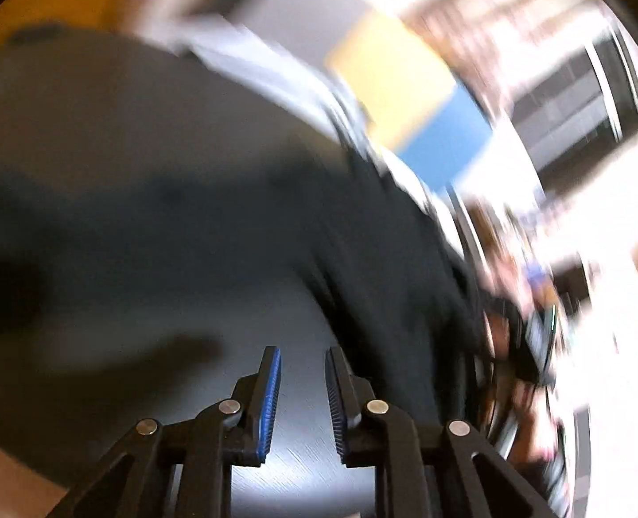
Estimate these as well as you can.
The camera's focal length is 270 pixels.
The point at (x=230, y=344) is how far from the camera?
Around 168 millimeters
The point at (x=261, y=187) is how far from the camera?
Around 266 millimeters
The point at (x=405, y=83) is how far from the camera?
Around 823 millimeters
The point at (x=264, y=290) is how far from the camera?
Around 207 millimeters
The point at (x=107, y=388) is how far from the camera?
Around 103 millimeters
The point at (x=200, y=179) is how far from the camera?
Around 222 millimeters
